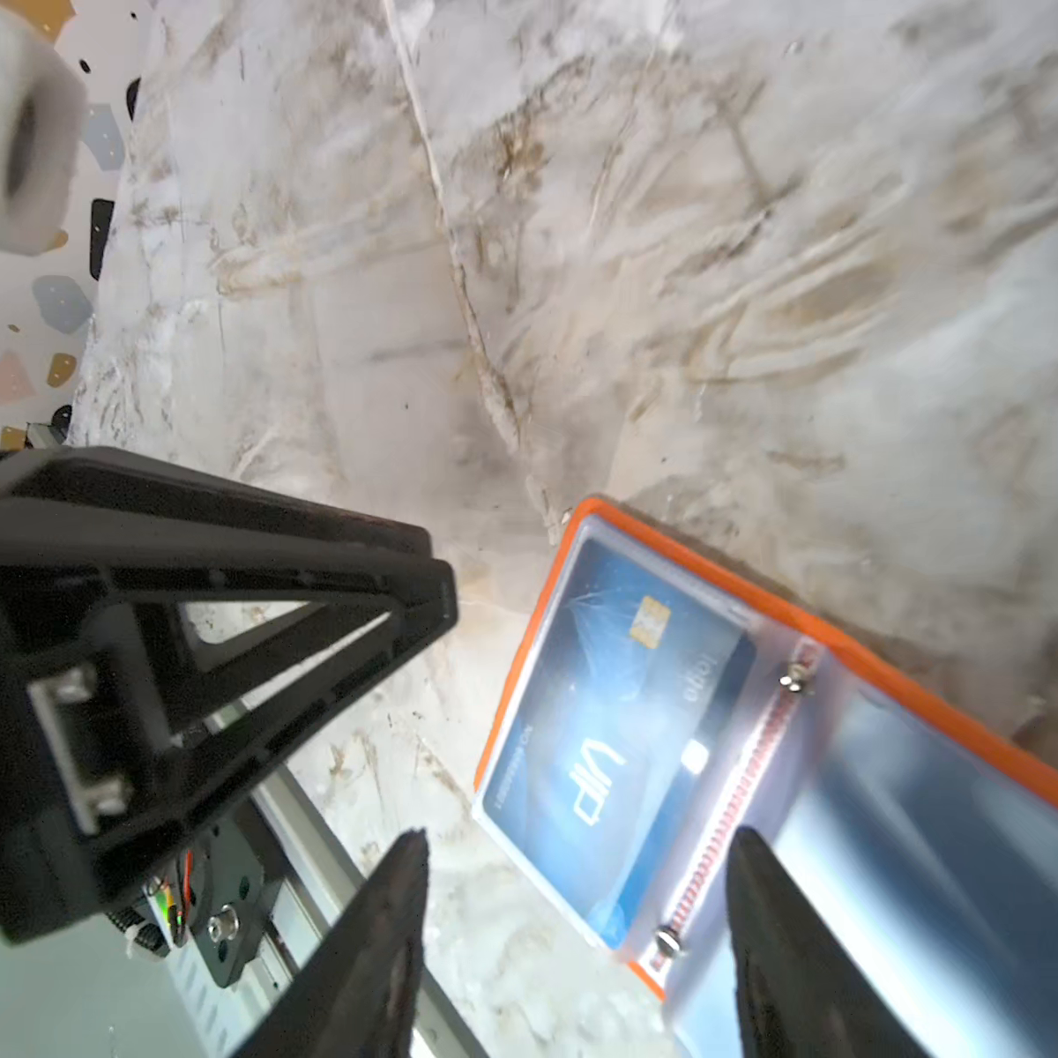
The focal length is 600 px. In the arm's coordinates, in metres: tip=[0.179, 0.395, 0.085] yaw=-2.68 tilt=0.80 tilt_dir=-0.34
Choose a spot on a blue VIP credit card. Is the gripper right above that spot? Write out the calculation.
Blue VIP credit card: at (639, 670)
Where the gripper would land: (716, 766)
Error right in the image ~ -0.020 m
Error up in the image ~ 0.020 m
Image right, in the arm's axes = (cos(yaw), sin(yaw)) = (cos(-2.68), sin(-2.68)) = (-0.895, -0.445)
Image up, in the arm's axes = (-sin(yaw), cos(yaw)) = (0.445, -0.895)
Move = error right * image right + error up * image up = -0.020 * (-0.895, -0.445) + 0.020 * (0.445, -0.895) = (0.027, -0.009) m
Target = tip + move = (0.179, 0.395) + (0.027, -0.009) = (0.206, 0.386) m
Distance to move = sqrt(0.027**2 + (-0.009)**2) = 0.028 m
Lined up (within 0.02 m)? 0.028 >= 0.02, so no
